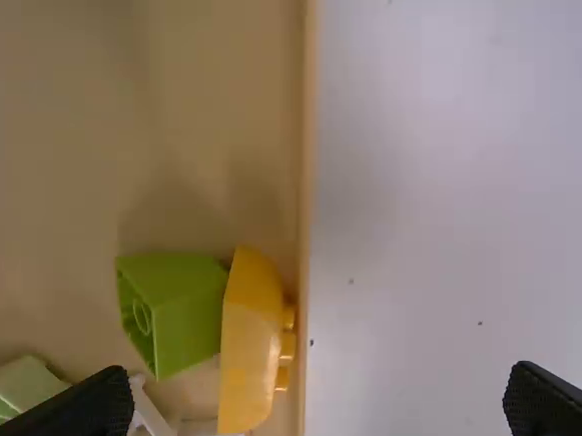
**In a 180-degree rotated copy of this photo, is the gripper to the right of the pale green block at 24,389?**
No

**On a centred gripper, which side is a bumper pad against the pale green block at 24,389 least needed, right or left?**
Right

